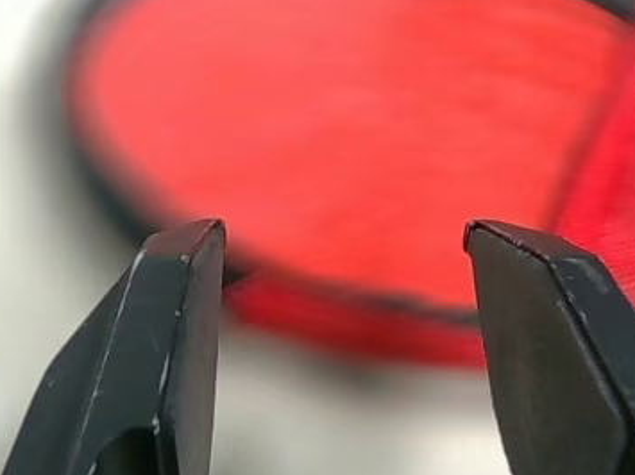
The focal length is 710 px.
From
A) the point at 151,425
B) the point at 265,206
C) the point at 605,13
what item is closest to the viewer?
the point at 151,425

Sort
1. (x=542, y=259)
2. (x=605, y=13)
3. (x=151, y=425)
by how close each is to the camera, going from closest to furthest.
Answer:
(x=151, y=425) < (x=542, y=259) < (x=605, y=13)

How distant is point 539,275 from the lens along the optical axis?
0.082 meters

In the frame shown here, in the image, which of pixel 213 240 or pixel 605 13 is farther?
pixel 605 13

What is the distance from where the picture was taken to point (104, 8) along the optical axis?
0.715 ft

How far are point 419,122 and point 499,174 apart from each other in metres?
0.028

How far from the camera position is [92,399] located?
6.4 centimetres

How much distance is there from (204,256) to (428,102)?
0.446ft

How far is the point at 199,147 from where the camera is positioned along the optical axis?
18.6cm

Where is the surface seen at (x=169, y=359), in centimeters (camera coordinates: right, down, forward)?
(-1.4, 1.1, 6.7)

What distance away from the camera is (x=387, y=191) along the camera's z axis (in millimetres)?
185

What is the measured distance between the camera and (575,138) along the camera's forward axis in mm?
201

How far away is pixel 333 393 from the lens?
0.488ft

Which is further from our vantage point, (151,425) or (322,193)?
(322,193)

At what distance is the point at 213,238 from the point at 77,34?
142 millimetres

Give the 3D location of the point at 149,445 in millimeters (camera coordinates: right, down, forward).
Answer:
(-15, 18, 63)

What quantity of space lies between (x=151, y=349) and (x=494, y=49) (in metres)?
0.186

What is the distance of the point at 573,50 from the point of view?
223 mm

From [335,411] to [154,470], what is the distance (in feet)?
0.276

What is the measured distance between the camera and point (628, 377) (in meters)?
0.068

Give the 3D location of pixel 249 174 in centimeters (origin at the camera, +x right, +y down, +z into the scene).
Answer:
(-1.8, -1.7, 18.3)

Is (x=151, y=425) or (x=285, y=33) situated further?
(x=285, y=33)
